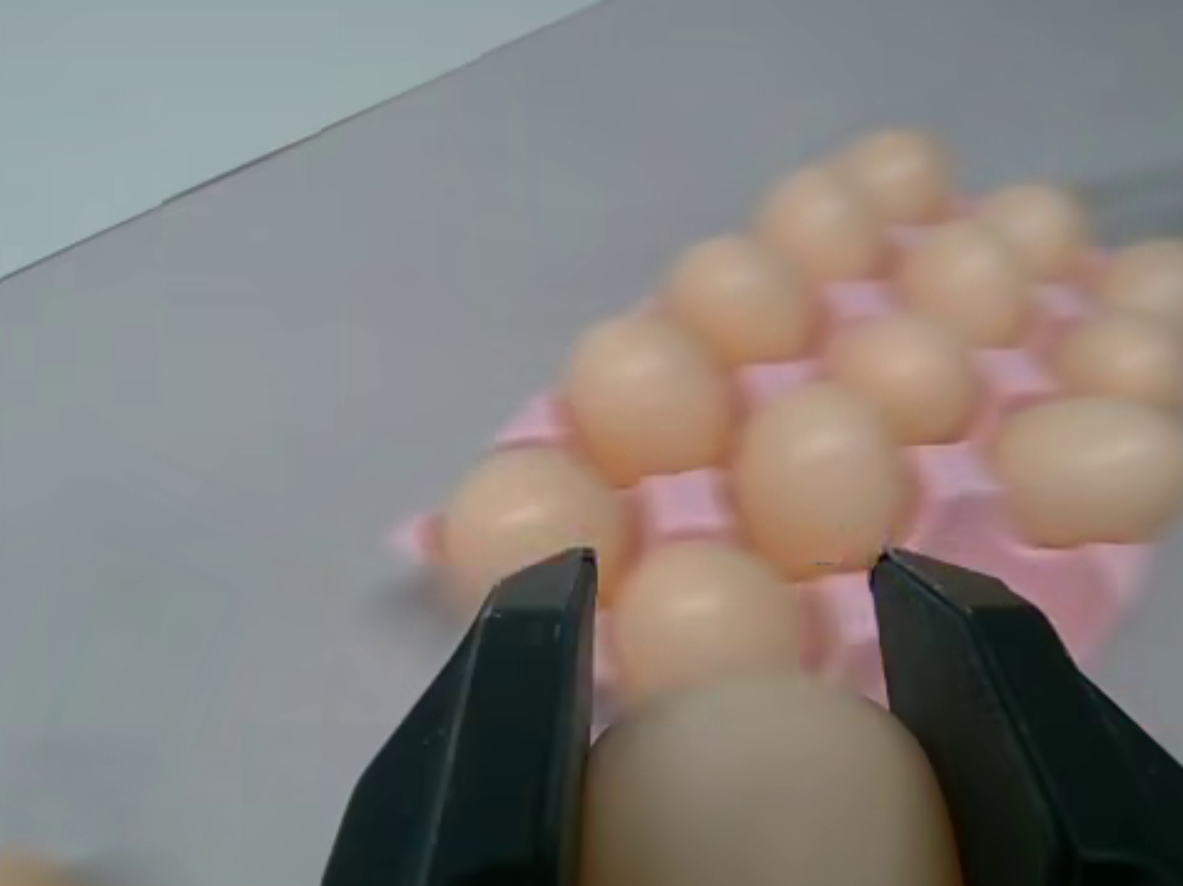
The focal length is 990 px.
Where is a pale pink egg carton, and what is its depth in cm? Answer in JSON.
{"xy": [1079, 586], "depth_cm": 21.8}
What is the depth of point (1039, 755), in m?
0.067
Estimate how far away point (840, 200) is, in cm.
27.7
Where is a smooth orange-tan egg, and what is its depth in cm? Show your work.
Location: (1097, 469)
Opposite edges: (1090, 399), (1099, 541)
Size in the image = √((1099 − 1090)² + (541 − 399)²) = 142 px
Real size ≈ 3.4 cm
Depth = focal length × real size / size in the image = 990 × 3.4 / 142 = 23.7 cm
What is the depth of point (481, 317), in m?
0.294
